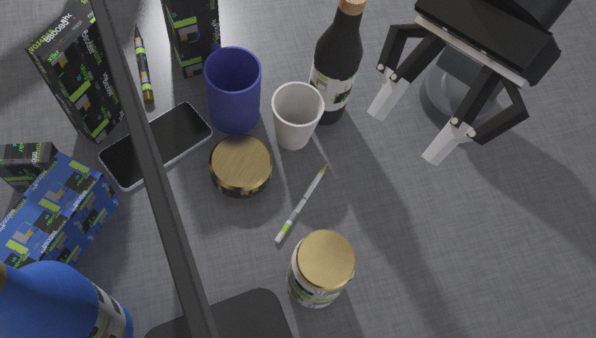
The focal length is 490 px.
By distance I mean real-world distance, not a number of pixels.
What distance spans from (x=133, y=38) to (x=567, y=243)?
0.706m

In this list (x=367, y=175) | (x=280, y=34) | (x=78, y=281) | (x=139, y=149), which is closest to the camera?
(x=139, y=149)

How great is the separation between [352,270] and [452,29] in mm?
282

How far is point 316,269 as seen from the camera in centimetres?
51.8

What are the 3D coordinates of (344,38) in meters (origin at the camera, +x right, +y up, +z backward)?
(0.055, 0.152, -0.569)

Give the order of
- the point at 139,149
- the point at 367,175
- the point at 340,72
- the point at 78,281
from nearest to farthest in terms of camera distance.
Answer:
the point at 139,149, the point at 78,281, the point at 340,72, the point at 367,175

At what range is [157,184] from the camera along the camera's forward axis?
0.242 m

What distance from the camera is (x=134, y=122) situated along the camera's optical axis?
255mm

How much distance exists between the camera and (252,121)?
2.266 ft

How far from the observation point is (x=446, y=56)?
65.4 centimetres

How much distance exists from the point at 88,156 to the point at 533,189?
0.632m

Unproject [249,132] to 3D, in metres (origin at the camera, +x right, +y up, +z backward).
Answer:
(-0.070, 0.052, -0.705)

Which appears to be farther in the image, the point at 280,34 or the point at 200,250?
the point at 280,34

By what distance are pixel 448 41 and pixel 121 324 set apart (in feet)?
1.412

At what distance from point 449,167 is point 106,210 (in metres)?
0.477

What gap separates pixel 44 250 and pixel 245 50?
0.336 meters

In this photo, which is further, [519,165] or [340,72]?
[519,165]

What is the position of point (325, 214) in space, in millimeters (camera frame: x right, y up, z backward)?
(37, -62, -662)

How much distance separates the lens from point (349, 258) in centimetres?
52.6

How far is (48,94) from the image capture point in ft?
2.296

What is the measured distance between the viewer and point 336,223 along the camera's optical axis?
658mm

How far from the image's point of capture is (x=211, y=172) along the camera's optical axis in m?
0.638

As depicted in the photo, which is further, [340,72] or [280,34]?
[280,34]
